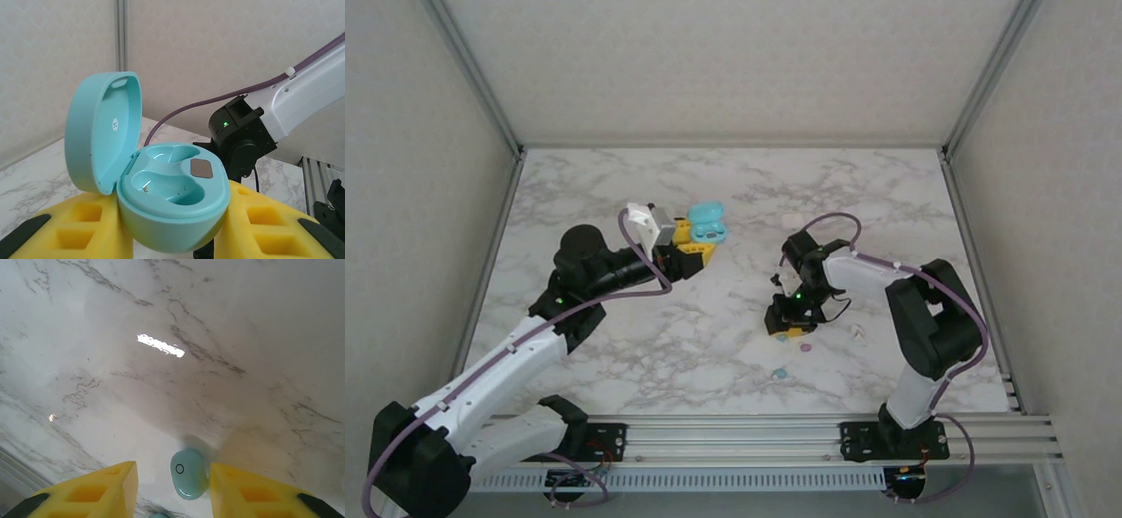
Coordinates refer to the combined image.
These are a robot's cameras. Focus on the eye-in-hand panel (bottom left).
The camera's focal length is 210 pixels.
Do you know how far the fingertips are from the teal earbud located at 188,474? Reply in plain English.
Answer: From the end effector fingertips to the teal earbud located at 188,474 it is 0.3 inches.
